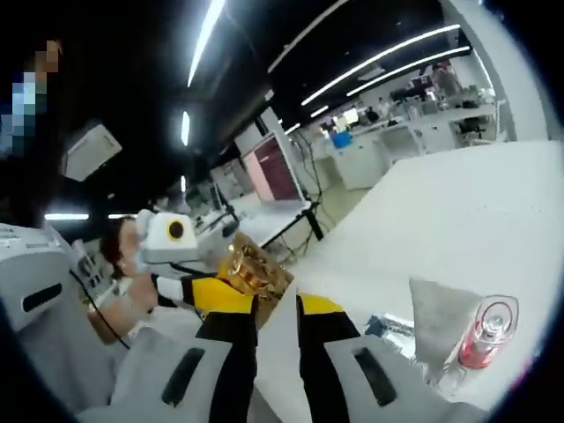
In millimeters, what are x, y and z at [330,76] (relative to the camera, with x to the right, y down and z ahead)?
(1367, -3658, 3901)

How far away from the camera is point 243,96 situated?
0.416 meters

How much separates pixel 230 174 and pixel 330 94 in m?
3.887

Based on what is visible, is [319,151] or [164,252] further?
[319,151]

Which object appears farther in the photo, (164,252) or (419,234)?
(419,234)

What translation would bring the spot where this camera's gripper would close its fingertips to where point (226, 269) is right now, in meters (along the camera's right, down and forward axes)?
(-0.055, -0.008, 0.019)

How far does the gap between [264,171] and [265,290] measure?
1.919 feet

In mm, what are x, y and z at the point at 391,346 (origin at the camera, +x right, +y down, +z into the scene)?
(164, 195, 181)

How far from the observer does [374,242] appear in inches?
17.28

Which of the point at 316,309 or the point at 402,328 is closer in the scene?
the point at 316,309

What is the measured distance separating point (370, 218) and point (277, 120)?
482.1 centimetres

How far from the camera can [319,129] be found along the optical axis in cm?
501.0

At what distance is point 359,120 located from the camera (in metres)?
4.761

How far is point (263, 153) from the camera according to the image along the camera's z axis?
2.030 ft

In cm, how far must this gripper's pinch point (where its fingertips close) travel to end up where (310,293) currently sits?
31.4

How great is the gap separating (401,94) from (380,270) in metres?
5.400

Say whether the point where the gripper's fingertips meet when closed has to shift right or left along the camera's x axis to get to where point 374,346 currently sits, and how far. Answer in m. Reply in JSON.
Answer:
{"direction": "right", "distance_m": 0.024}

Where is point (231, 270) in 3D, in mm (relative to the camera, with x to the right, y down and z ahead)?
(-39, 48, 143)

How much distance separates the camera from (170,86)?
1.695m

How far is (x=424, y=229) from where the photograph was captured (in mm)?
358

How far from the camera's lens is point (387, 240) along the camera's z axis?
1.374ft

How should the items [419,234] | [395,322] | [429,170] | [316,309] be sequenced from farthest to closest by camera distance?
[429,170]
[419,234]
[395,322]
[316,309]

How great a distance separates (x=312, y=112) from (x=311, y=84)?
927 mm

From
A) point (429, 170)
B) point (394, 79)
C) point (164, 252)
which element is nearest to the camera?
point (164, 252)

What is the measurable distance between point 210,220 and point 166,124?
214.4cm

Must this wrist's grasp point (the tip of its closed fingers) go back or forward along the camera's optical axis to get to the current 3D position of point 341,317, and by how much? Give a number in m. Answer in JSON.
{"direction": "back", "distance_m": 0.050}

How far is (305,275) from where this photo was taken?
0.479 meters
